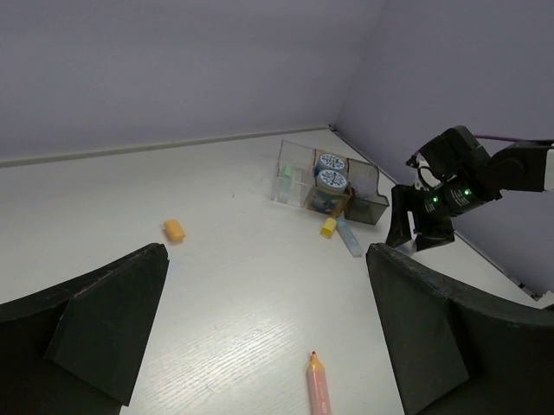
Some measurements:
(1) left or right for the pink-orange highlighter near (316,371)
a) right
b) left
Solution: a)
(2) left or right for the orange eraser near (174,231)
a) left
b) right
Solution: a)
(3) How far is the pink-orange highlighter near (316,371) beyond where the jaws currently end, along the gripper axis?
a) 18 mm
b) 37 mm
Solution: b)
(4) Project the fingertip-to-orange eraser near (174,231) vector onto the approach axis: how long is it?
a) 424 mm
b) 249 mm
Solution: b)
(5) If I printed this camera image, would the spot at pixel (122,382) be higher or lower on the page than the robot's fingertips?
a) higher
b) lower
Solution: b)
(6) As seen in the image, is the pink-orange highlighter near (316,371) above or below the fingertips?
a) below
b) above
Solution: a)
